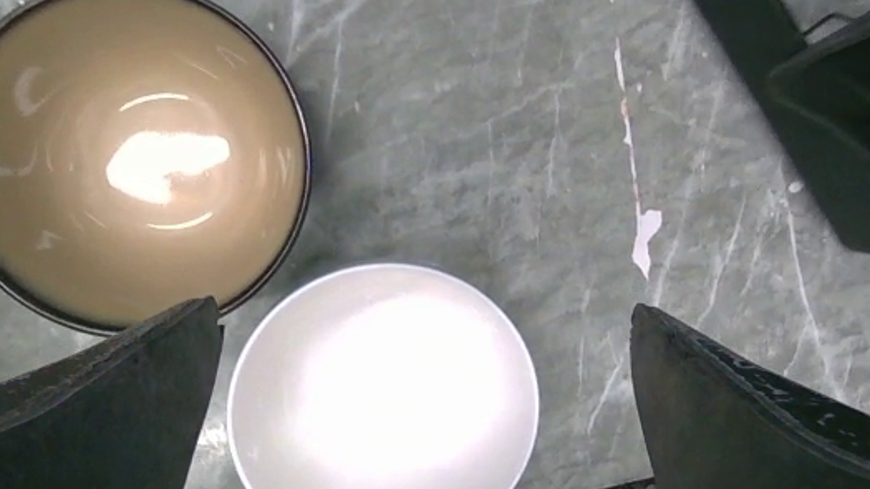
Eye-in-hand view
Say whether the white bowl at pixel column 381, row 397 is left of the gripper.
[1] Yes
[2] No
[1]
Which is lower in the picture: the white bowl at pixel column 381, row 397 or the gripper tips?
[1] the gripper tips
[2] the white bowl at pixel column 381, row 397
[2]
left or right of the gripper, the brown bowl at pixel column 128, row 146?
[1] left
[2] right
[1]
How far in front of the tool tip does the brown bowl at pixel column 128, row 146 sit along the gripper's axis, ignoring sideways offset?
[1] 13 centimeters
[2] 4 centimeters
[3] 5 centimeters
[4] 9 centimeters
[1]
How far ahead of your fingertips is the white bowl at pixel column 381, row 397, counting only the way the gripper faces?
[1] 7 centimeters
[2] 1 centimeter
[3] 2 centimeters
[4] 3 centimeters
[1]
